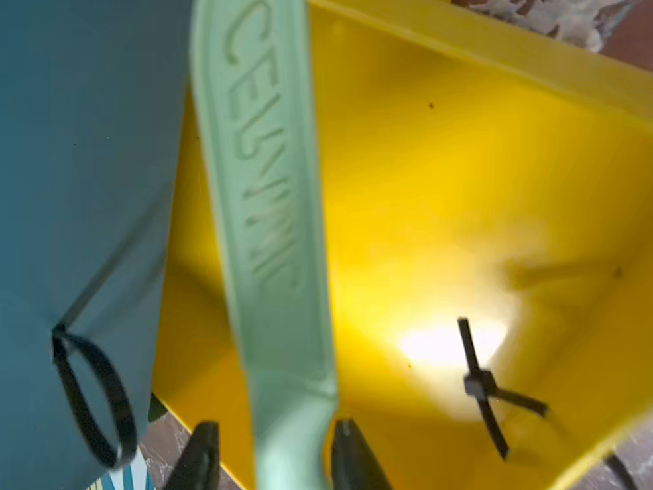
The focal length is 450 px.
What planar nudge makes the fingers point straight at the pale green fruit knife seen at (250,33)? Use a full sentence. Move 4 millimetres left and 77 millimetres up to align with the pale green fruit knife.
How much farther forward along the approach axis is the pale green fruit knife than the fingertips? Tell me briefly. That'd be 9 millimetres.
